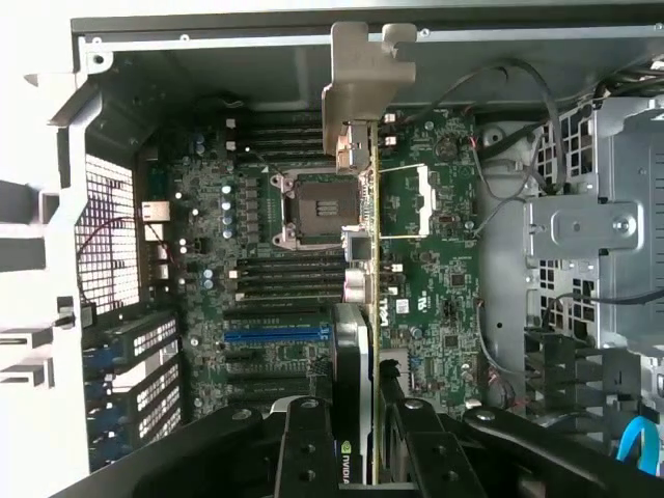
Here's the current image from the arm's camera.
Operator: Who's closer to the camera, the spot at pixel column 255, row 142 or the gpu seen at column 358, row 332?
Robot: The gpu seen at column 358, row 332
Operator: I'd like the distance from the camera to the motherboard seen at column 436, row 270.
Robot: About 38.9 cm
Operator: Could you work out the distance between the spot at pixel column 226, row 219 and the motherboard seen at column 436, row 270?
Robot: About 20.2 cm
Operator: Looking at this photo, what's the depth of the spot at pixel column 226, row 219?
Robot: About 37.5 cm
